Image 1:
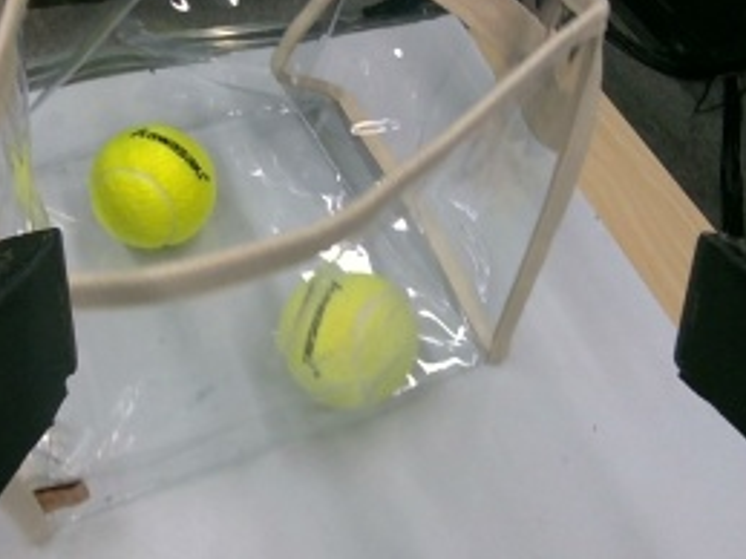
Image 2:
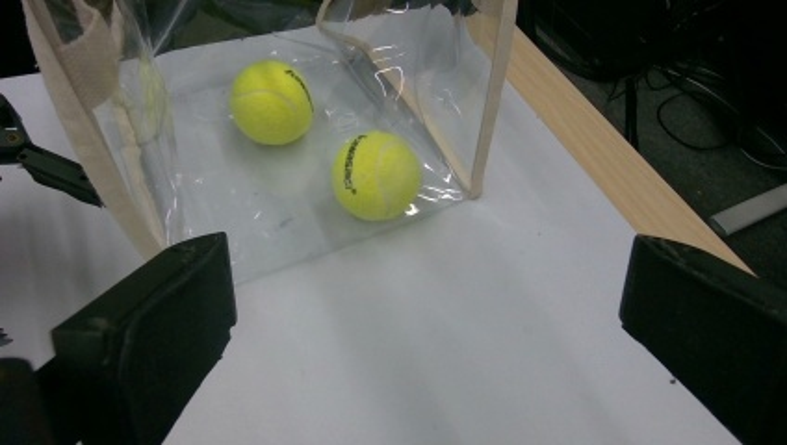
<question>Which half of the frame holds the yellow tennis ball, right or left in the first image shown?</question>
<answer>left</answer>
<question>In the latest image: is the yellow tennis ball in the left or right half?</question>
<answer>left</answer>
